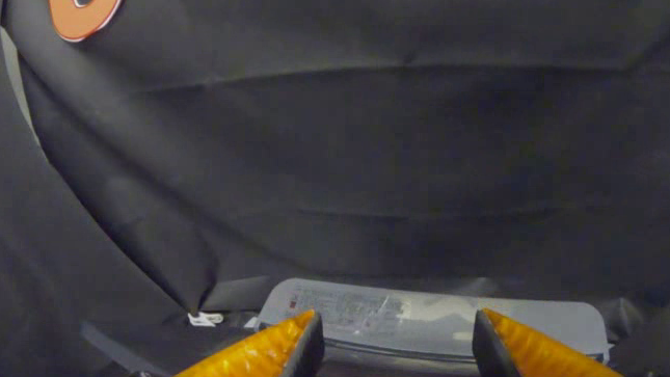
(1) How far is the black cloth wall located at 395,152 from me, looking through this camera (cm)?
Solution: 50 centimeters
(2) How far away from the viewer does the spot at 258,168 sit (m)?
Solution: 0.60 meters
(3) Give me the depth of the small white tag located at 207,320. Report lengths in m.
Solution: 1.03 meters
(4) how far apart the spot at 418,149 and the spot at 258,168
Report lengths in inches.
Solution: 11 inches
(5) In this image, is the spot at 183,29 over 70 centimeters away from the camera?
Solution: no
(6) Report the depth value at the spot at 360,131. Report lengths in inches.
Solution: 19 inches
